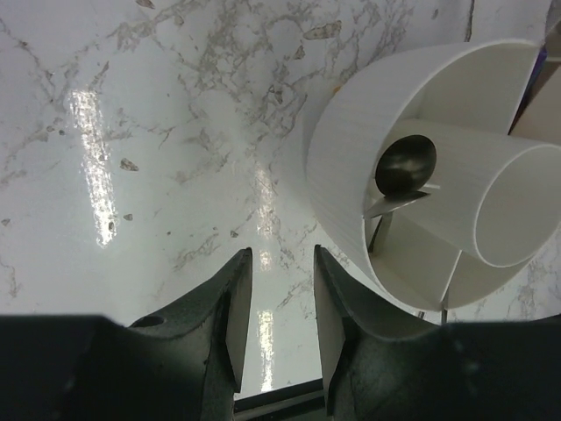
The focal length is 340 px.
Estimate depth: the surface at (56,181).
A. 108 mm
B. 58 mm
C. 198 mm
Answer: C. 198 mm
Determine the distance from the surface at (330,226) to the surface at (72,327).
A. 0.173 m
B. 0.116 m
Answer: A. 0.173 m
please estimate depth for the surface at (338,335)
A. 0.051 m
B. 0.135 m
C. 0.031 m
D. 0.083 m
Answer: D. 0.083 m
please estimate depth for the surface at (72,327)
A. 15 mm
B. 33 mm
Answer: B. 33 mm
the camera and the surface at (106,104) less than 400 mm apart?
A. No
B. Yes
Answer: B. Yes
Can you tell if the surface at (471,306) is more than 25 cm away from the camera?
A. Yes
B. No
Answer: A. Yes
